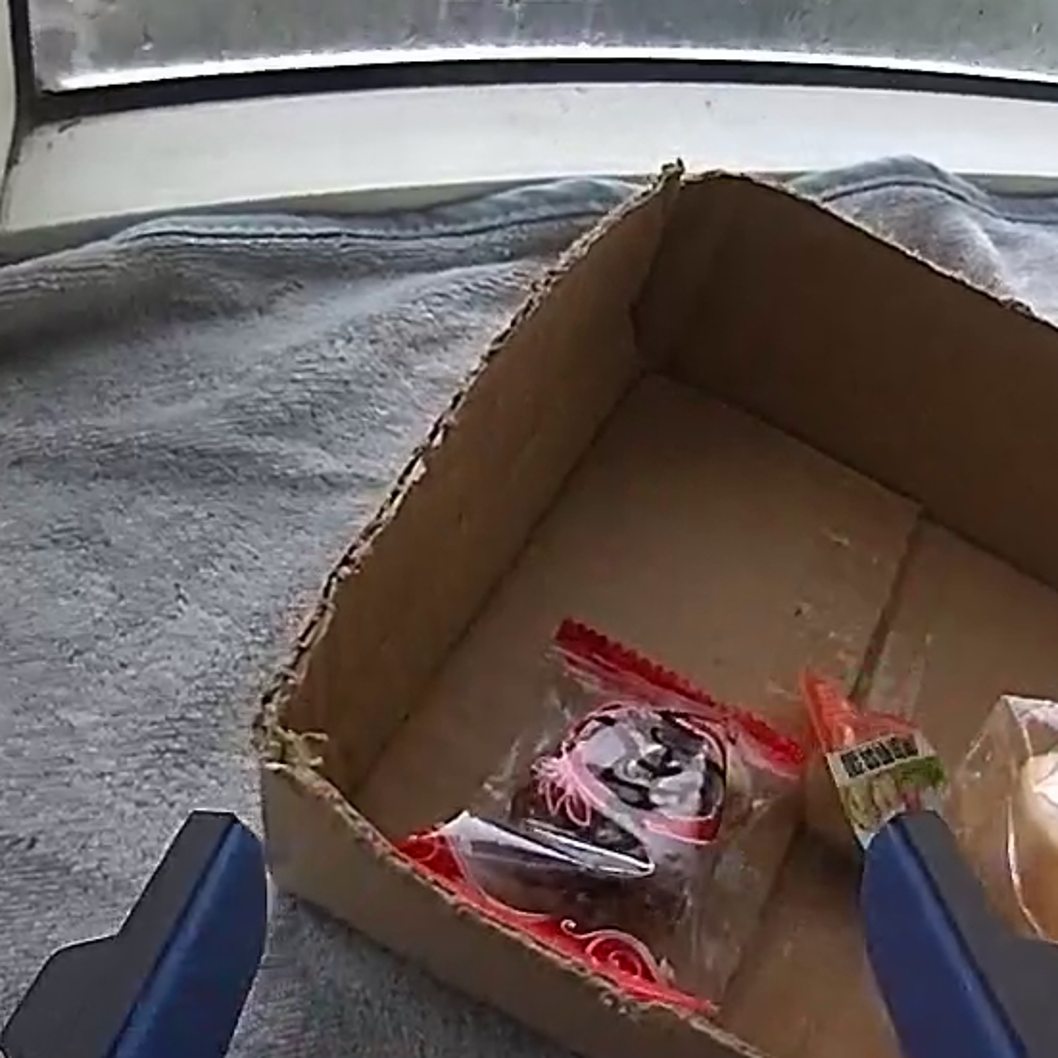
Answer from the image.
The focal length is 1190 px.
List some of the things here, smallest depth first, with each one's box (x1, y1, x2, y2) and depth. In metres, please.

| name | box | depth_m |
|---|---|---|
| red plastic snack package | [399, 620, 805, 1010] | 0.182 |
| red plastic snack package | [803, 672, 947, 851] | 0.215 |

